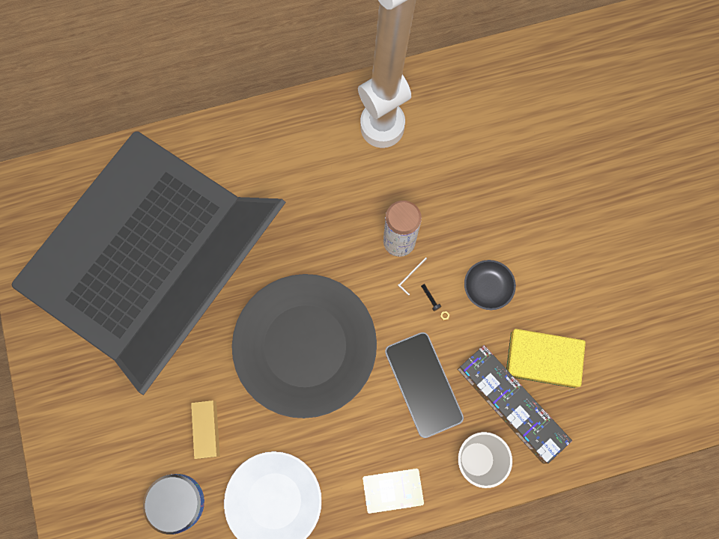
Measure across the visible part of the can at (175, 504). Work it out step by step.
True size ≈ 8.9 cm
Edge pixels: (143, 504), (204, 504)
Apparent size = 204 − 143 = 61 px
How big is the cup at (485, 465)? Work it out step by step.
True size ≈ 7.7 cm
Edge pixels: (485, 433), (485, 487)
Apparent size = 487 − 433 = 54 px
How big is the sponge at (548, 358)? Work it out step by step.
True size ≈ 11.4 cm
Edge pixels: (509, 352), (583, 364)
Apparent size = √((583 − 509)² + (364 − 352)²) = 75 px
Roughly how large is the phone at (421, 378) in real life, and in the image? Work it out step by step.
True size ≈ 15.1 cm
Edge pixels: (405, 339), (443, 430)
Apparent size = √((443 − 405)² + (430 − 339)²) = 99 px
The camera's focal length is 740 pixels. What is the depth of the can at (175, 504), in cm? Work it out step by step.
Depth = focal length × true size ÷ apparent size = 740 × 8.9 ÷ 61 = 108.0 cm
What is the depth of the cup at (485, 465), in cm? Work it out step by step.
Depth = focal length × true size ÷ apparent size = 740 × 7.7 ÷ 54 = 105.5 cm
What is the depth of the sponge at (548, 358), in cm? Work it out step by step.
Depth = focal length × true size ÷ apparent size = 740 × 11.4 ÷ 75 = 112.5 cm
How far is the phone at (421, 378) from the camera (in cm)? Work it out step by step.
Depth = focal length × true size ÷ apparent size = 740 × 15.1 ÷ 99 = 112.9 cm
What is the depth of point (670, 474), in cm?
203.9
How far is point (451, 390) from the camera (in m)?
1.157
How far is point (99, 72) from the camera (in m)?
2.336
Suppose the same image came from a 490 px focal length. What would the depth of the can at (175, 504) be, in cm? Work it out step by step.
Depth = focal length × true size ÷ apparent size = 490 × 8.9 ÷ 61 = 71.5 cm
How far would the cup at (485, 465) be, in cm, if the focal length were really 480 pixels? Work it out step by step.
Depth = focal length × true size ÷ apparent size = 480 × 7.7 ÷ 54 = 68.4 cm
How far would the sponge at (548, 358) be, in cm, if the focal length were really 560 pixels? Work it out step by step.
Depth = focal length × true size ÷ apparent size = 560 × 11.4 ÷ 75 = 85.1 cm
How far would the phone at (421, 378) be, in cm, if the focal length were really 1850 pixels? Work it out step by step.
Depth = focal length × true size ÷ apparent size = 1850 × 15.1 ÷ 99 = 282.2 cm
